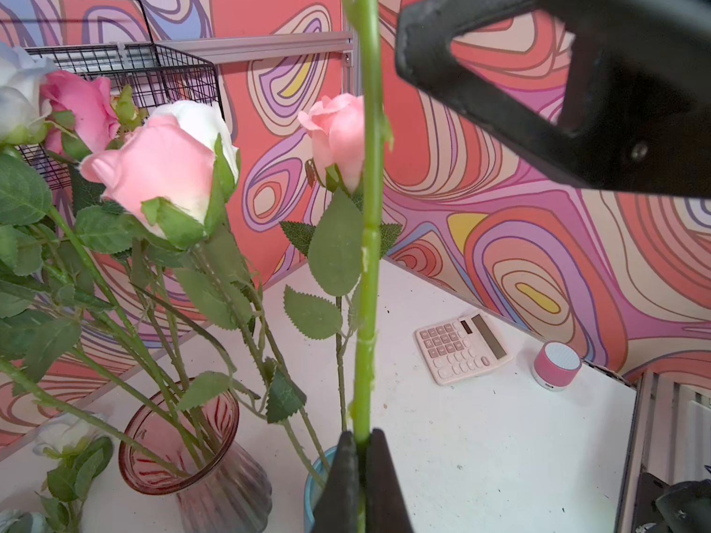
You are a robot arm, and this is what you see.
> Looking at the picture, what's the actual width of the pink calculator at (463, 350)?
14.7 cm.
